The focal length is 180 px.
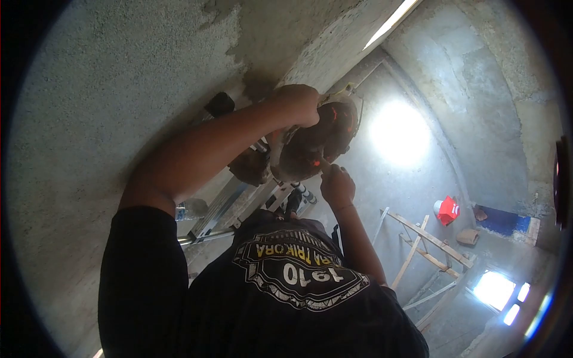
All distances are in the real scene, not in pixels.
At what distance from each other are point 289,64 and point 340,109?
0.199 meters

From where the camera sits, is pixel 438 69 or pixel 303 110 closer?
pixel 303 110

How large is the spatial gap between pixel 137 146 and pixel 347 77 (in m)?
2.310

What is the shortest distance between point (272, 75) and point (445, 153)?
9.508 ft

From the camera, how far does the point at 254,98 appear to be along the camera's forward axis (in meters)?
0.426

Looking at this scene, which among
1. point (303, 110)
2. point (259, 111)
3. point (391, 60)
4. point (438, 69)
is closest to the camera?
point (259, 111)

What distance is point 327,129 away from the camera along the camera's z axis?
549 millimetres

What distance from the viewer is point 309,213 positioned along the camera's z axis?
197.5cm

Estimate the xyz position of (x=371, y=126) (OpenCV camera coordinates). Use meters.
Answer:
(1.110, -0.737, 2.154)

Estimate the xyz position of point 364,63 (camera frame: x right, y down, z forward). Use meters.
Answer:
(0.989, -1.511, 1.824)

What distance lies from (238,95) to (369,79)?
91.76 inches

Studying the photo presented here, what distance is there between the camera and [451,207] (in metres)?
1.689

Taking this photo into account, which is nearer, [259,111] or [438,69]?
[259,111]

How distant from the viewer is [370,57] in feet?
5.924

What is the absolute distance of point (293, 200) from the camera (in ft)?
4.178

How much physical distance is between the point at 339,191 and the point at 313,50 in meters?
0.416

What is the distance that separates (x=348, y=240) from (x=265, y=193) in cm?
50.9

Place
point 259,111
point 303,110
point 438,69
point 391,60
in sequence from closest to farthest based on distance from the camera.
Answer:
point 259,111 → point 303,110 → point 438,69 → point 391,60

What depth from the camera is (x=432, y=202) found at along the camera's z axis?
212.9cm

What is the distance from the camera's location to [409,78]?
1811 mm

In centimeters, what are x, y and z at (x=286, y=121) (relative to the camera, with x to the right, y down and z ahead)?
(0.1, -9.5, 27.9)

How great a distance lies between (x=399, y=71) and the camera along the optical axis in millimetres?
1850
